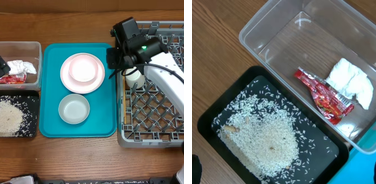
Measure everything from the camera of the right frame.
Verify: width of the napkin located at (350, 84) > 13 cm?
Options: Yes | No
No
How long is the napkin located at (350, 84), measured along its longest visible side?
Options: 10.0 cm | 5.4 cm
10.0 cm
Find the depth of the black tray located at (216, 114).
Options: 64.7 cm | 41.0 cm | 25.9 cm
41.0 cm
